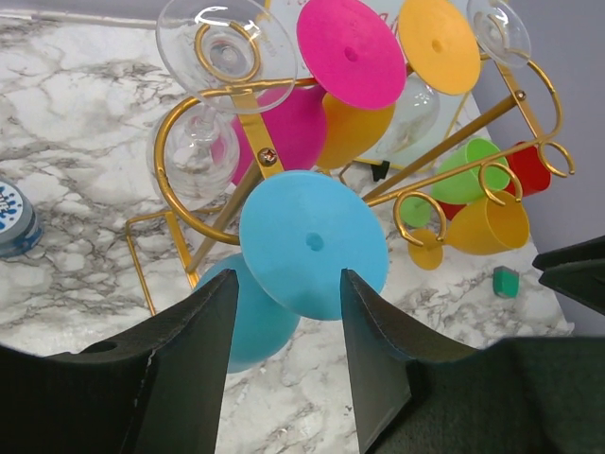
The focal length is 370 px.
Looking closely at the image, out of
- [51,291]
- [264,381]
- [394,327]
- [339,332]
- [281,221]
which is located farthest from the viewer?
[339,332]

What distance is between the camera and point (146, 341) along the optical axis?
77 mm

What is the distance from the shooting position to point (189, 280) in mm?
437

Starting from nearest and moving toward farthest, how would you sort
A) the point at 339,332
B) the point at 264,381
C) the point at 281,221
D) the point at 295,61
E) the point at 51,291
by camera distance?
the point at 281,221, the point at 295,61, the point at 51,291, the point at 264,381, the point at 339,332

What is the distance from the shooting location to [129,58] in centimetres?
53.6

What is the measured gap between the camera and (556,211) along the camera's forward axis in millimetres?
765

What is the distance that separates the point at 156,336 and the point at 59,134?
498mm

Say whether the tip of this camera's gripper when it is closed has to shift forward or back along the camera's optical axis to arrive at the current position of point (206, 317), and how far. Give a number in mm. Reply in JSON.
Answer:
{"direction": "back", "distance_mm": 48}

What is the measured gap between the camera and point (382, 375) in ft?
0.237

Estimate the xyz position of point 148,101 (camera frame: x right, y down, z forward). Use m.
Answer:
(-0.225, -0.186, 0.527)

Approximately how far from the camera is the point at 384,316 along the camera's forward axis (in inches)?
3.72

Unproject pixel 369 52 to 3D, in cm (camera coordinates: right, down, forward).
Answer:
(3.9, -10.9, 22.4)

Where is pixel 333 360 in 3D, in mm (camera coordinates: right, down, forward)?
(39, 181, 518)

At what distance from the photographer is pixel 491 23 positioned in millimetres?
293

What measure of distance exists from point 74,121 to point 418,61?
1.459 ft

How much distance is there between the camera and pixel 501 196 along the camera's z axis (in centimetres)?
51.9

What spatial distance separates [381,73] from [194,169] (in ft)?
0.476

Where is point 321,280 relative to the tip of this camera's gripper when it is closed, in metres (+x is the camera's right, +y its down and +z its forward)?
(0.014, 0.003, 0.016)

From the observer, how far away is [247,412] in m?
0.454

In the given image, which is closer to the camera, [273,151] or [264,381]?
[273,151]

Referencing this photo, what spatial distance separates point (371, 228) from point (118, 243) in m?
0.377

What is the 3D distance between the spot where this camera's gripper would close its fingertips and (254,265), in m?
0.016

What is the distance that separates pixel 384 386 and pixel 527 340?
4.2cm

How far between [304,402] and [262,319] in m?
0.307

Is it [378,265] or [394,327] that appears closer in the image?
[394,327]

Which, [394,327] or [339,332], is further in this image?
[339,332]

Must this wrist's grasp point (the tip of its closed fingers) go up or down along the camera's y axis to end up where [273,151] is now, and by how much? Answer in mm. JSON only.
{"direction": "up", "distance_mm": 59}
